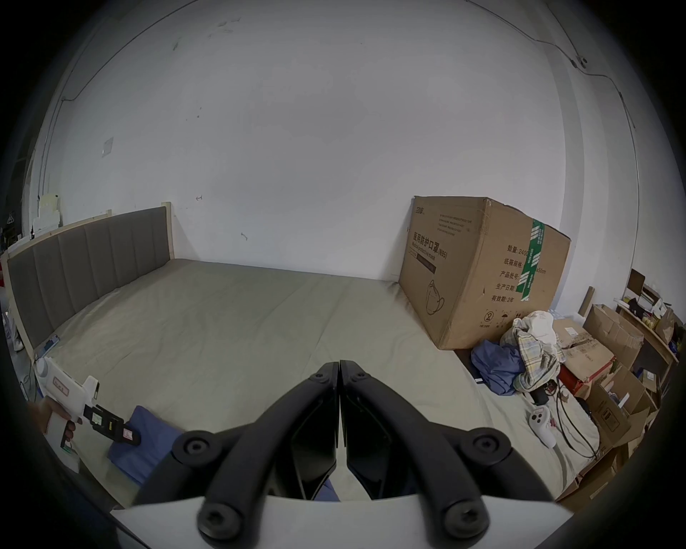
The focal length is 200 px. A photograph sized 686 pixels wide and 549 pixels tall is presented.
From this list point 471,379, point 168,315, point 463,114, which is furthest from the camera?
point 463,114

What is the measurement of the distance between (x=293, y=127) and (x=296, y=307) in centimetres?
91.5

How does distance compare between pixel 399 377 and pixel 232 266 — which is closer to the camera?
pixel 399 377

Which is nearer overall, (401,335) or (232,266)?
(401,335)

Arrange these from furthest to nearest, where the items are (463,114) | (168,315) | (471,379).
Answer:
(463,114) → (168,315) → (471,379)

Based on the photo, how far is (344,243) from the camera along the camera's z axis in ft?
3.625

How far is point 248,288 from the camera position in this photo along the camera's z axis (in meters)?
0.840

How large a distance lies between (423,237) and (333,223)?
476mm

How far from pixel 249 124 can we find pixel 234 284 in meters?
0.884

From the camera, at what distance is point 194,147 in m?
0.859

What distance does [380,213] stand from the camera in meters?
1.047

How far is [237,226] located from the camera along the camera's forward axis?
1054mm

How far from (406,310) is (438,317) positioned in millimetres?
199

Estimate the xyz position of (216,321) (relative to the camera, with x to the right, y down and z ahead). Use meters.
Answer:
(-0.423, 0.156, 0.582)

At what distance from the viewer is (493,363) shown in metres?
0.465

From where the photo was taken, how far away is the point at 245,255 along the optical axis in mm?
1115

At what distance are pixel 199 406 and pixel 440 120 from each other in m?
1.531

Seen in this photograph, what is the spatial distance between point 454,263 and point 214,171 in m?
1.293

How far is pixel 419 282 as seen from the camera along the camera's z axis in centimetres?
86.1

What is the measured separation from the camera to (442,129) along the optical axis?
863 millimetres

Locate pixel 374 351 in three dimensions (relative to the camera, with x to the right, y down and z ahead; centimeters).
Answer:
(9.2, 22.6, 57.0)

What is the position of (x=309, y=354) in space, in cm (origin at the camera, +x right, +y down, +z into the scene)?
(-9.2, 21.9, 52.7)

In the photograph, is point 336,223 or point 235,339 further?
point 336,223
